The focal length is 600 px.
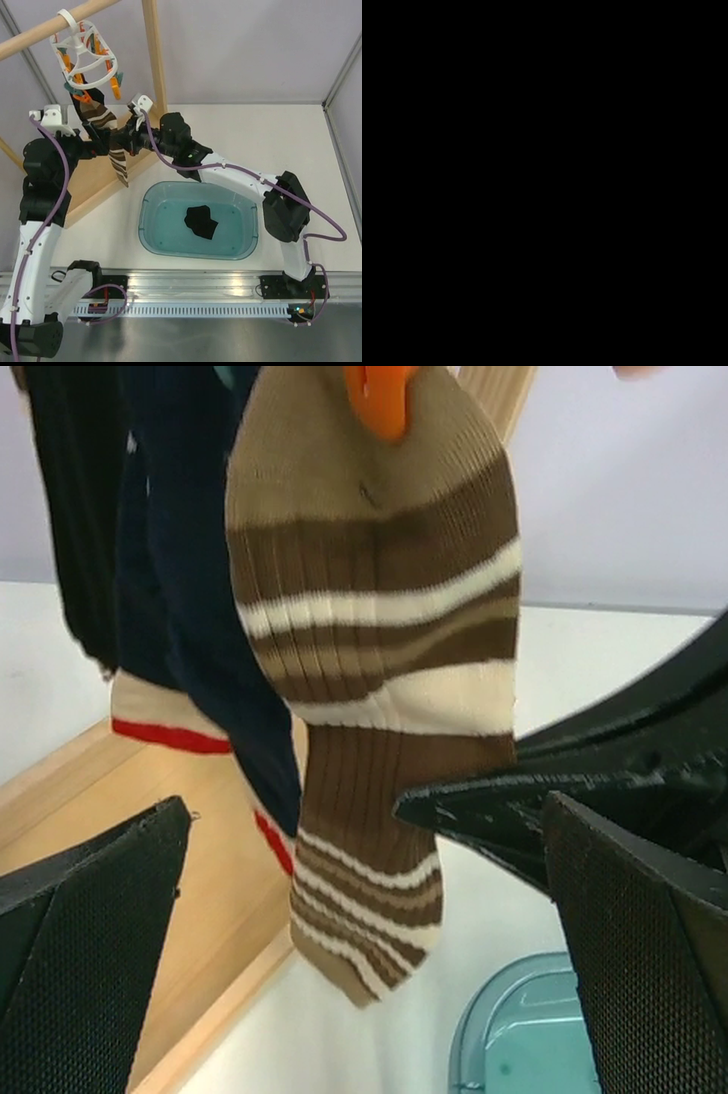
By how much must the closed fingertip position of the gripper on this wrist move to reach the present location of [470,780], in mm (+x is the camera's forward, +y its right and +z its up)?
(38, 35, 3)

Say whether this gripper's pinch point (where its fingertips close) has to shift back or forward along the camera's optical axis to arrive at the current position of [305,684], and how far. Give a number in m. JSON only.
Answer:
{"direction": "forward", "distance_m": 0.026}

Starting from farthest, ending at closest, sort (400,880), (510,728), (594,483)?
(594,483), (400,880), (510,728)

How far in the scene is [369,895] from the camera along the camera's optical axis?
9.19 inches

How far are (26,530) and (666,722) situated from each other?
62.2 centimetres

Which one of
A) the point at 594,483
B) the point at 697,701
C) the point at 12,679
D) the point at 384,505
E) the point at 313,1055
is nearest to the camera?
the point at 384,505

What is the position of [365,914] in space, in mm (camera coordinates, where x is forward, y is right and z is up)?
(240, 0, -75)

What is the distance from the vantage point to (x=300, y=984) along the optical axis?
440 millimetres

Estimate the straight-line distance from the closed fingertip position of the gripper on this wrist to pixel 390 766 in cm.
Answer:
5.0

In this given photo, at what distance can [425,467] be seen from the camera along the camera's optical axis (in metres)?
0.135

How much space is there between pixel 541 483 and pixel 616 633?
0.736 feet

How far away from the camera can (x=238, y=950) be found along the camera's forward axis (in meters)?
0.439

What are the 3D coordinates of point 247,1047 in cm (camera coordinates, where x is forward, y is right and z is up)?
(40.9, -8.1, -22.1)

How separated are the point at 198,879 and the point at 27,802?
0.138 metres

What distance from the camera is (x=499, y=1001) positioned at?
37.8 cm

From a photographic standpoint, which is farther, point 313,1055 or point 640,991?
point 313,1055

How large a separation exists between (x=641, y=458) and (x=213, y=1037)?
665 mm

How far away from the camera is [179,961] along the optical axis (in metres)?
0.428

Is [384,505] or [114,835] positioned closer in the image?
[114,835]

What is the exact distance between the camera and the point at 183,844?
147 millimetres

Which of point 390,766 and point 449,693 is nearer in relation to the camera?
point 449,693

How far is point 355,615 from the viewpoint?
161 mm

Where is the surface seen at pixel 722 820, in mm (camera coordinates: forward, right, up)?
(157, 96, -24)

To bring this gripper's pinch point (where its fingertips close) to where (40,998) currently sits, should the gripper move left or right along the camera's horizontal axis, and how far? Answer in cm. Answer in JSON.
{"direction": "left", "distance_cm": 4.4}

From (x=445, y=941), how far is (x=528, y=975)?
9.8 centimetres

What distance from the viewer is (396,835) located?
8.40 inches

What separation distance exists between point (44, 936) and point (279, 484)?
0.111 m
